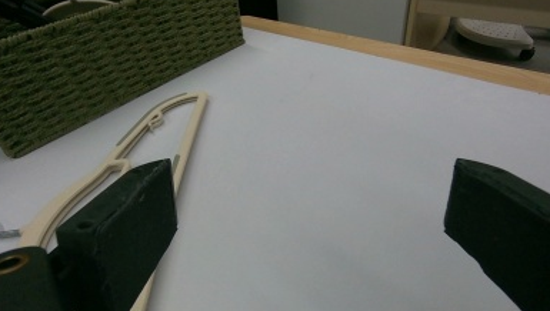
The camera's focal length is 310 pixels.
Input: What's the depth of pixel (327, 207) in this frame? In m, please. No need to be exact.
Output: Around 0.26 metres.
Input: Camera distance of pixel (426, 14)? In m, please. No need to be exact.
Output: Around 1.43 metres.
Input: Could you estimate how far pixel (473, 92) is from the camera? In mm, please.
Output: Around 352 millimetres.
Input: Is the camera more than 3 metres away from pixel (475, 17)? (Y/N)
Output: N.
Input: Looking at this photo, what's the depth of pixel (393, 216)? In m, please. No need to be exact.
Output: Around 0.24 metres.
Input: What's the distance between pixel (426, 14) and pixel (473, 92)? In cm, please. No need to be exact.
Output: Around 132 centimetres.
